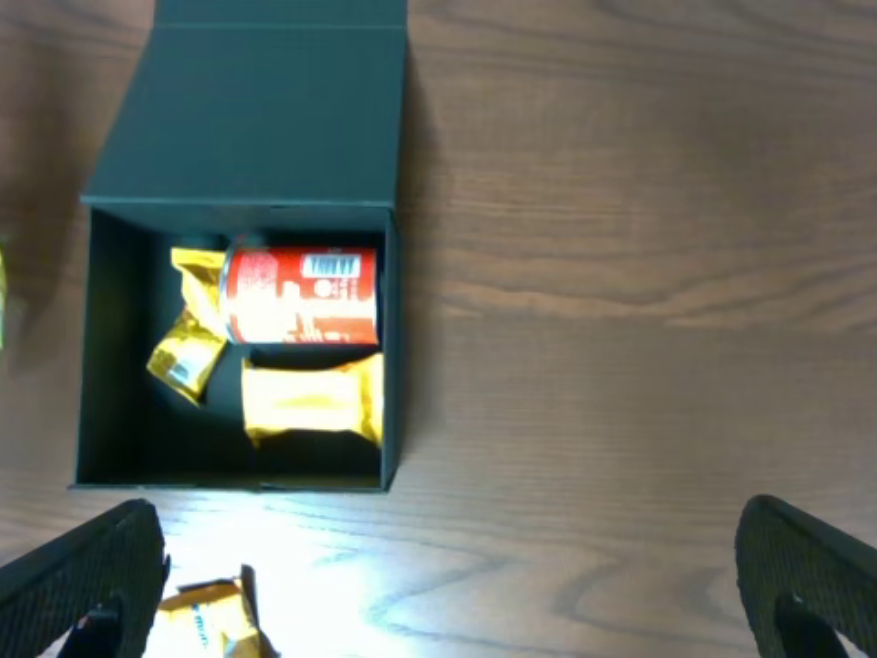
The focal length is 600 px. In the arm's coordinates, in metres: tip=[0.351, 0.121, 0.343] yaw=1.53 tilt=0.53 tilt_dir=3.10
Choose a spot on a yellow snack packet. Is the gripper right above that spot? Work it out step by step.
Yellow snack packet: pixel (326, 401)
Where the gripper would land: (442, 422)
Gap right in the image ≈ -0.081 m
Gap up in the image ≈ 0.016 m
Image right, in the arm's axes = (cos(yaw), sin(yaw)) = (cos(1.53), sin(1.53)) = (0.041, 0.999)
Image up, in the arm's axes = (-sin(yaw), cos(yaw)) = (-0.999, 0.041)
Move = gap right * image right + gap up * image up = -0.081 * (0.041, 0.999) + 0.016 * (-0.999, 0.041) = (-0.019, -0.080) m
Goal = tip + move = (0.351, 0.121) + (-0.019, -0.080) = (0.332, 0.041) m
Length of the move = sqrt((-0.019)^2 + (-0.080)^2) = 0.082 m
Lined up (within 0.02 m)? 0.082 >= 0.02, so no
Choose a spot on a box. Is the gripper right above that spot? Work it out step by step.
Box: pixel (249, 152)
Where the gripper would land: (442, 422)
Gap right in the image ≈ -0.130 m
Gap up in the image ≈ 0.181 m
Image right, in the arm's axes = (cos(yaw), sin(yaw)) = (cos(1.53), sin(1.53)) = (0.041, 0.999)
Image up, in the arm's axes = (-sin(yaw), cos(yaw)) = (-0.999, 0.041)
Move = gap right * image right + gap up * image up = -0.130 * (0.041, 0.999) + 0.181 * (-0.999, 0.041) = (-0.186, -0.122) m
Goal = tip + move = (0.351, 0.121) + (-0.186, -0.122) = (0.165, -0.001) m
Length of the move = sqrt((-0.186)^2 + (-0.122)^2) = 0.222 m
Lined up (within 0.02 m)? 0.222 >= 0.02, so no
